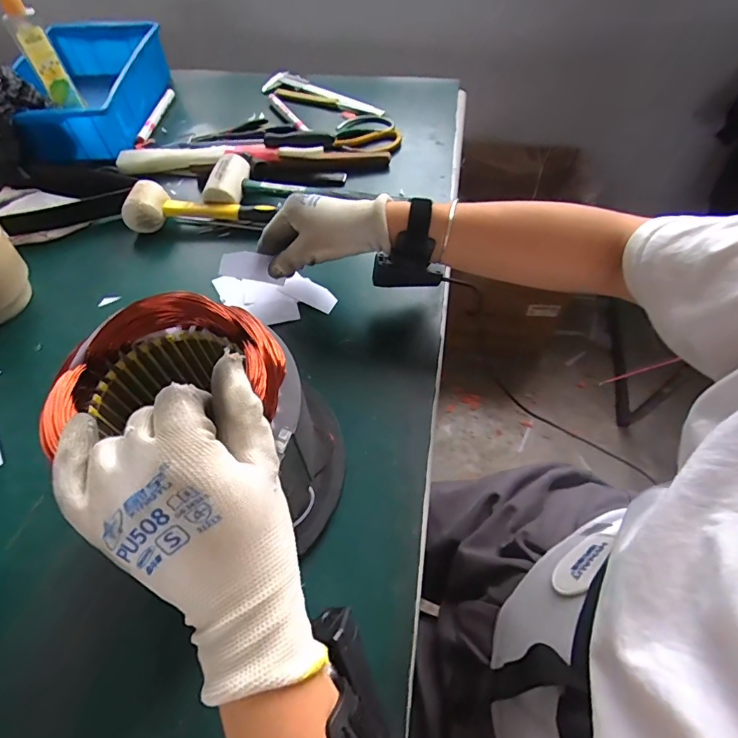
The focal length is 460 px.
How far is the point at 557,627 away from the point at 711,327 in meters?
0.250

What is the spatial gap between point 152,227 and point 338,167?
0.275 meters

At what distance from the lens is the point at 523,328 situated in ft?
4.759

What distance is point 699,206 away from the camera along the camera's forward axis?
1302 mm

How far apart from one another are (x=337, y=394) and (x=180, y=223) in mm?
342

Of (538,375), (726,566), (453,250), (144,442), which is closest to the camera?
(144,442)

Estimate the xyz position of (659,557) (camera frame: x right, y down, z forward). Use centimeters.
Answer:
(15.6, 10.0, 26.3)

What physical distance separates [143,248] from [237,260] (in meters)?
0.203

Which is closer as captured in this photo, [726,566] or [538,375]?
[726,566]

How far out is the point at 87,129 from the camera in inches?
24.71

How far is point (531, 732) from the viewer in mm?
382

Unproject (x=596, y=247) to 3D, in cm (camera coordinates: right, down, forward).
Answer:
(19.1, -10.4, 39.3)

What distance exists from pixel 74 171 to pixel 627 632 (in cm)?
77.5

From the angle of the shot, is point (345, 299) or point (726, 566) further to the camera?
point (345, 299)

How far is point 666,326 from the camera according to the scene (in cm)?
33.9

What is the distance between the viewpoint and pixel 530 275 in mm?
422

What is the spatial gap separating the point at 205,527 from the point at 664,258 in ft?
1.155

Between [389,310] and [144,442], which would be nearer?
[144,442]

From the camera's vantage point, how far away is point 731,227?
12.27 inches

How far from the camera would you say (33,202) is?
0.618 metres

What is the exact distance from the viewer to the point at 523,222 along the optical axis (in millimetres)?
405

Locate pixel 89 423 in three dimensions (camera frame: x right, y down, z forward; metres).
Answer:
(-0.146, 0.028, 0.234)

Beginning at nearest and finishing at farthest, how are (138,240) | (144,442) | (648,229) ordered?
1. (144,442)
2. (648,229)
3. (138,240)
